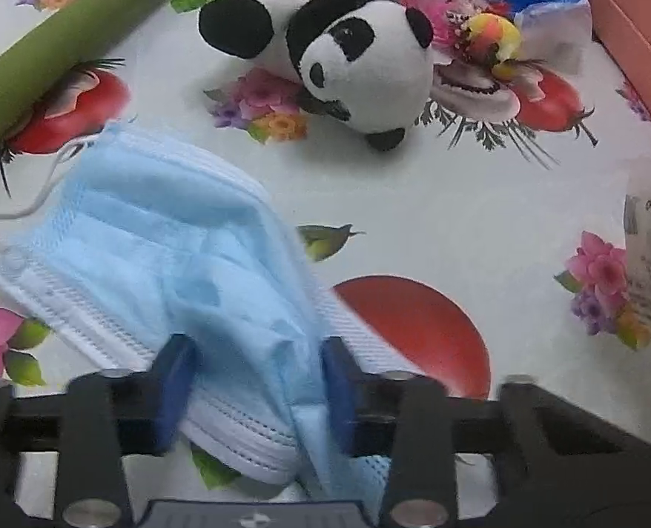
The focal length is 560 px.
Q: Roughly how far is the spot at pixel (245, 471) from the spot at pixel (519, 46) in the actual scene? (in cm) A rough figure will do.
A: 28 centimetres
Q: What's the depth to the spot at pixel (635, 404)? (in cm) A rough figure will do.
A: 18 centimetres
Q: Is the spot at pixel (245, 471) nearer the camera than the spot at pixel (58, 260) is? Yes or no?
A: yes
Q: I'd like the distance from the camera to the spot at pixel (105, 426). (in cm) A rough figure will do.
A: 8 centimetres
Q: What distance is the spot at pixel (519, 46) from the camera at? (in cm) A rough figure will do.
A: 30 centimetres
Q: What depth would a depth sensor at the camera report for the spot at pixel (94, 235)? (in cm) A rough figure will do.
A: 17 centimetres
